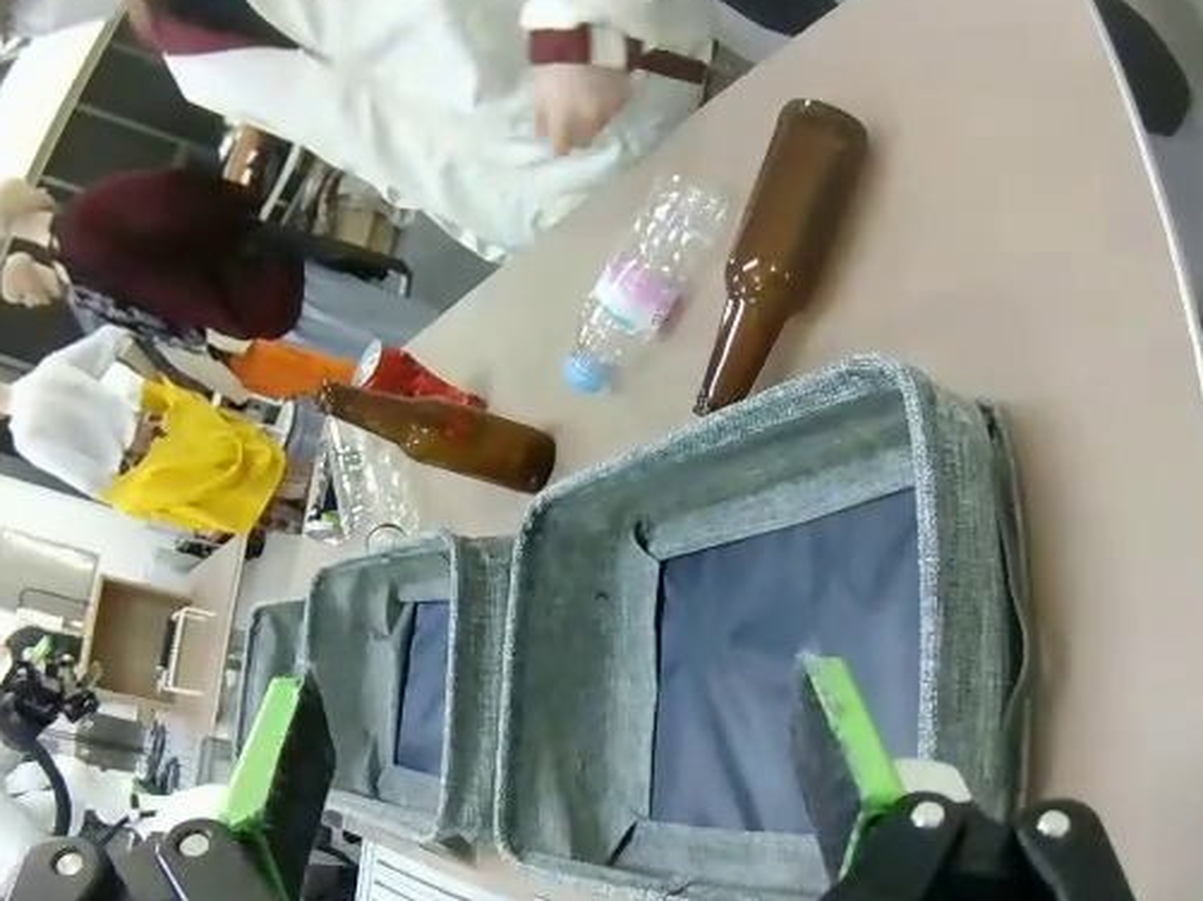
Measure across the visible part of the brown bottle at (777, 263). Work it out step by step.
Physical size ≈ 5.2 cm
Opposite edges: (734, 248), (818, 278)
Size in the image = √((818 − 734)² + (278 − 248)²) = 89 px
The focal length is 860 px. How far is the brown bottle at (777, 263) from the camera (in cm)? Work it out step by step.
Distance = focal length × physical size / size in the image = 860 × 5.2 / 89 = 50.2 cm
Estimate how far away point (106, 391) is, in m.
2.481
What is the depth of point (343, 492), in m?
1.135
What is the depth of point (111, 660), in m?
2.547
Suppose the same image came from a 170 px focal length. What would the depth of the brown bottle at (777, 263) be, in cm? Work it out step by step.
Distance = focal length × physical size / size in the image = 170 × 5.2 / 89 = 9.9 cm
